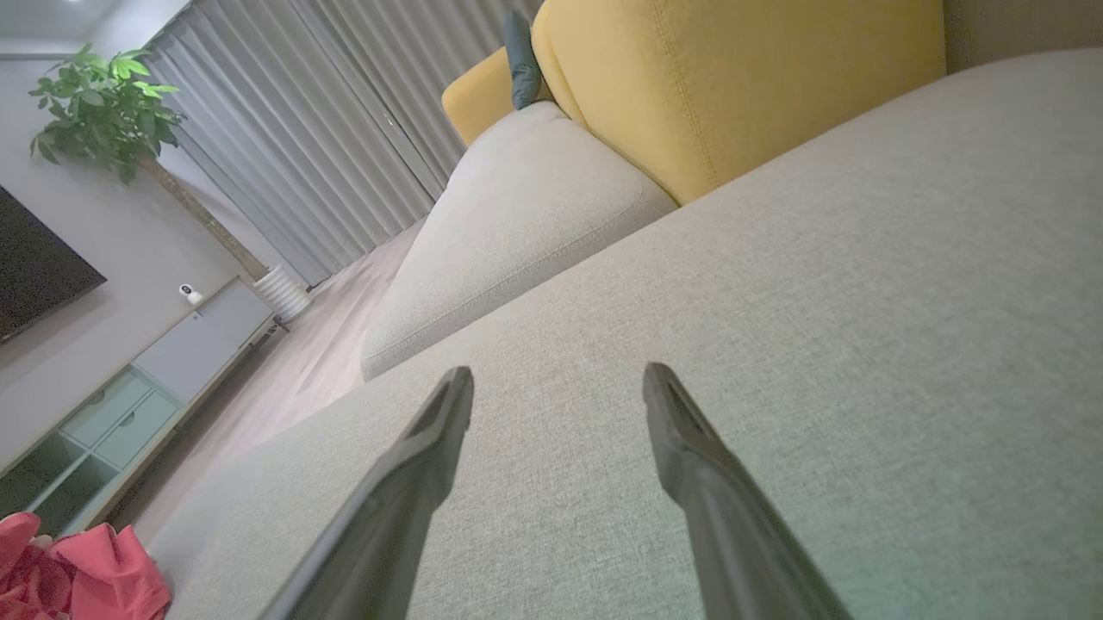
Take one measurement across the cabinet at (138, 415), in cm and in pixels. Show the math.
Physical size ≈ 36.8 cm
Edges: (108, 381), (163, 443)
Apparent size = √((163 − 108)² + (443 − 381)²) = 83 px
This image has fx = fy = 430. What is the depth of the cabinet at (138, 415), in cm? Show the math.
Depth = focal length × physical size ÷ apparent size = 430 × 36.8 ÷ 83 = 190.7 cm
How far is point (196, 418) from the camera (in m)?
2.50
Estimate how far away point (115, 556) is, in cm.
34.4
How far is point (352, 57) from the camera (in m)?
3.12
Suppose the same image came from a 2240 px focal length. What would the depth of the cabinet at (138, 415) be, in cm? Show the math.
Depth = focal length × physical size ÷ apparent size = 2240 × 36.8 ÷ 83 = 993.2 cm
